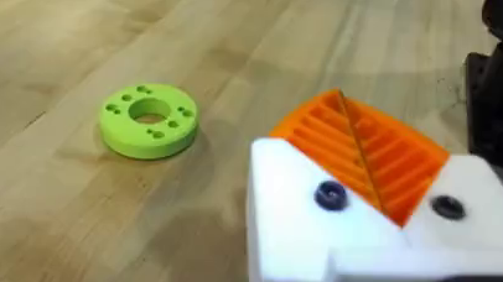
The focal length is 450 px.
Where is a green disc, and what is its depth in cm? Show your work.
Position in the image: (144, 139)
Endpoints: (99, 121), (197, 121)
Apparent size = 197 - 99 = 98 px
True size ≈ 8.5 cm
Distance = focal length · true size / apparent size = 450 · 8.5 / 98 = 39.0 cm
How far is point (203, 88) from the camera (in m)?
0.478
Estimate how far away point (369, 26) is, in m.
0.624
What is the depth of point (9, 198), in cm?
34.4
